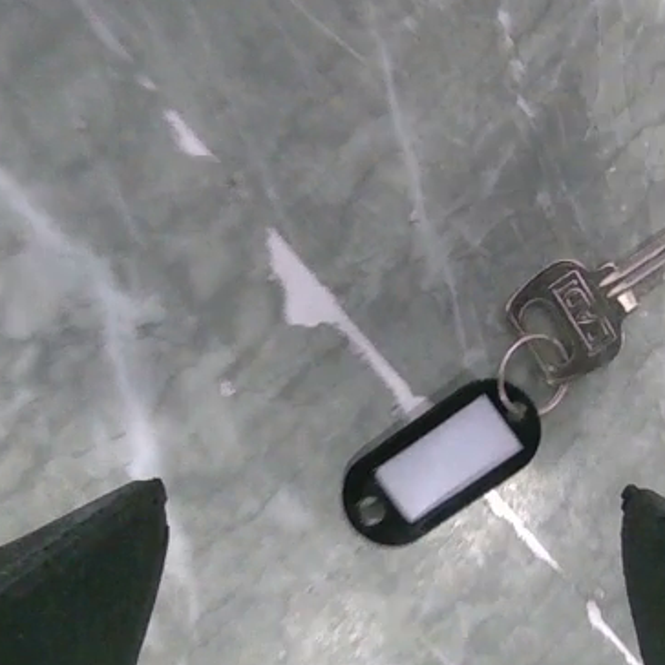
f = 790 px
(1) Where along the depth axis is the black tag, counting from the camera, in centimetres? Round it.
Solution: 18cm.
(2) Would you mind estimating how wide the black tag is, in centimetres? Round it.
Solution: 2cm.
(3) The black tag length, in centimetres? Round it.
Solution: 5cm.
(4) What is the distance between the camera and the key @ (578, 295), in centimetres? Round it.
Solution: 17cm.
